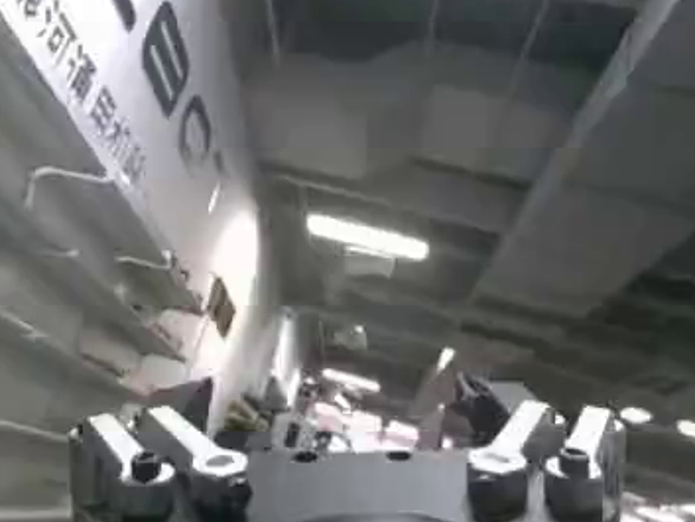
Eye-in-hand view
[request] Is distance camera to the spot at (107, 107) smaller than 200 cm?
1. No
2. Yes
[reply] 1. No
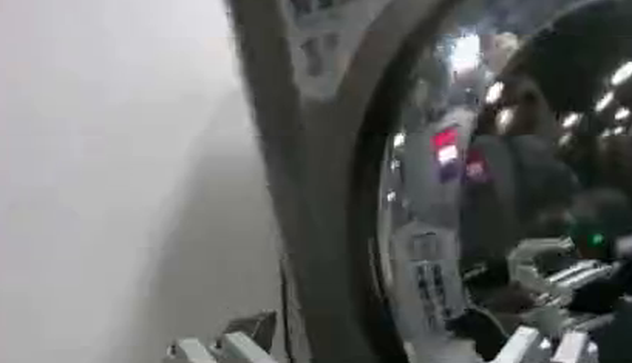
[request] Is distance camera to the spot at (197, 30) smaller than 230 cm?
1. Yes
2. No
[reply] 1. Yes
